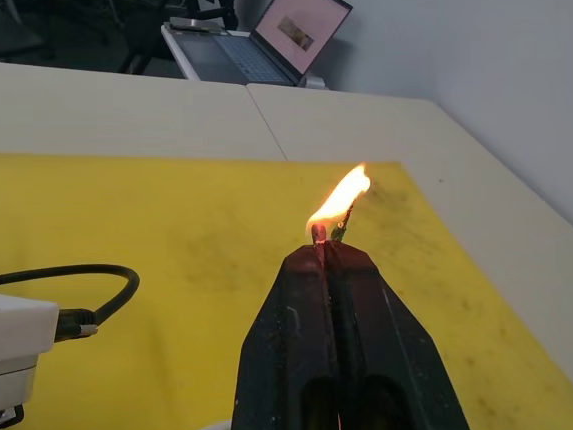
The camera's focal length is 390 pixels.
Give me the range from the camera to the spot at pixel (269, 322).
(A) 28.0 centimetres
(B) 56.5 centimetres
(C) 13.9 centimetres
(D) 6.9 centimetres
(D)
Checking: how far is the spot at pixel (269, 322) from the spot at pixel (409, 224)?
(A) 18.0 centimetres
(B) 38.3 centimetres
(B)
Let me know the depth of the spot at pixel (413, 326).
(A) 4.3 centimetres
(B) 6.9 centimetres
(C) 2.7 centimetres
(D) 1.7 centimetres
(B)
